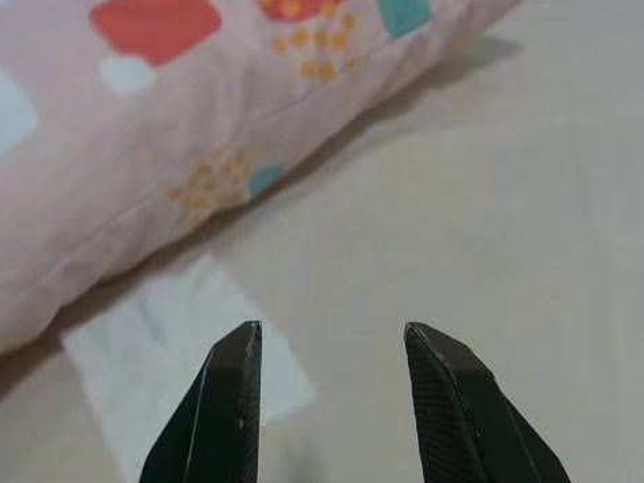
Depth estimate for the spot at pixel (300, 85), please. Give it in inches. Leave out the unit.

12.3

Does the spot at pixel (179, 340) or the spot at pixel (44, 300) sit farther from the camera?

spot at pixel (179, 340)

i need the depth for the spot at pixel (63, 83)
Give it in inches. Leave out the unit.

10.0

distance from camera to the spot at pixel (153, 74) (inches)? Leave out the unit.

10.6

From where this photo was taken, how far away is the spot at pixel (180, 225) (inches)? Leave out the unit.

11.8

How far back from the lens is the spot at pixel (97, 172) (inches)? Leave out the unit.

9.9

